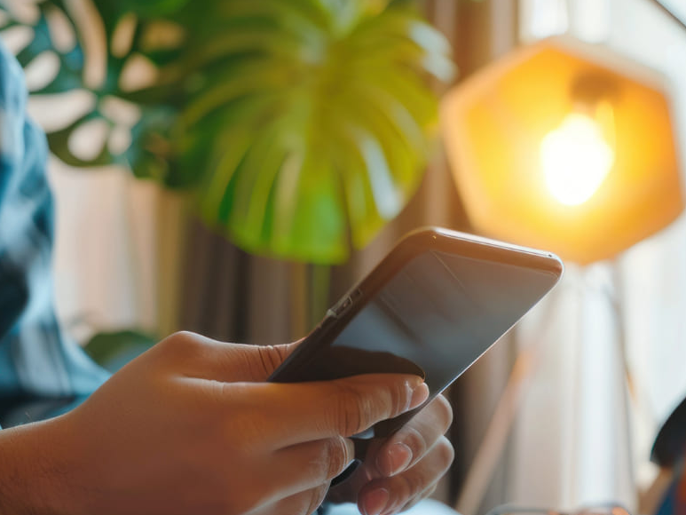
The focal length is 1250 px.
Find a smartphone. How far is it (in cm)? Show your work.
Position in the image: (426, 312)
Endpoints: (269, 379), (551, 254)
Span in pixels = √((551 − 269)² + (379 − 254)²) = 308 px
Real span ≈ 12.0 cm
Distance = focal length × real span ÷ span in pixels = 1250 × 12.0 ÷ 308 = 48.7 cm
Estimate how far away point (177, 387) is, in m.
0.47
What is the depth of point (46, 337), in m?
0.76
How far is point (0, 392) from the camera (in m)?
0.72
